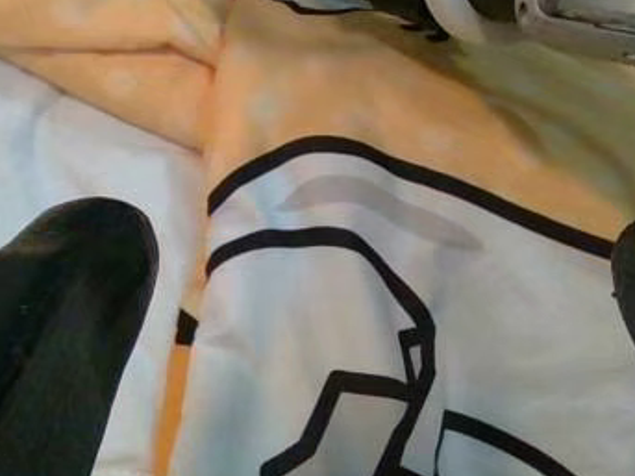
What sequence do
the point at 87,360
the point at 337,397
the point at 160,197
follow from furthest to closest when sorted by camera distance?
the point at 160,197, the point at 337,397, the point at 87,360

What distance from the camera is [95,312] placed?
0.273ft

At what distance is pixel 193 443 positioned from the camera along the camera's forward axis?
21.9cm

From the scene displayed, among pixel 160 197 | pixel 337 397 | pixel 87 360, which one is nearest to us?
pixel 87 360

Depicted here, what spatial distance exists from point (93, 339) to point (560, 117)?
0.228 m

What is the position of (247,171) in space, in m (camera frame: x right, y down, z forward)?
(-0.023, -0.022, 0.250)

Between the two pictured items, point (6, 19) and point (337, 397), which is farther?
point (6, 19)

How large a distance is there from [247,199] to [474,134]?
0.274 ft

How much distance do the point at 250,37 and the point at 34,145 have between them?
0.288 ft

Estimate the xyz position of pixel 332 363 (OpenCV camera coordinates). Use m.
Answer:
(0.004, 0.038, 0.233)

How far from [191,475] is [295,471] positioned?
29 mm

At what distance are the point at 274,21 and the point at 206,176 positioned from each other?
0.069 metres

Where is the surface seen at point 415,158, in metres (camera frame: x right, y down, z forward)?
(0.033, -0.027, 0.256)

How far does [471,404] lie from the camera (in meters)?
0.250

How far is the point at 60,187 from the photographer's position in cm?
26.4

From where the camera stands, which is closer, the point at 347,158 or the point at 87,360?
the point at 87,360

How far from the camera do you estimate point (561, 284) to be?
9.98 inches

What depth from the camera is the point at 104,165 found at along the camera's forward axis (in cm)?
27.1

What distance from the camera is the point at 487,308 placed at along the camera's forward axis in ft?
0.826

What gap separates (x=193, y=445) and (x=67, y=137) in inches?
4.87

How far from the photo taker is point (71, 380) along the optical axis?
3.03 inches

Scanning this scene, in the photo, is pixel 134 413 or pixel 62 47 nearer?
pixel 134 413

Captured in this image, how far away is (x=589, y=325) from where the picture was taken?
0.255m
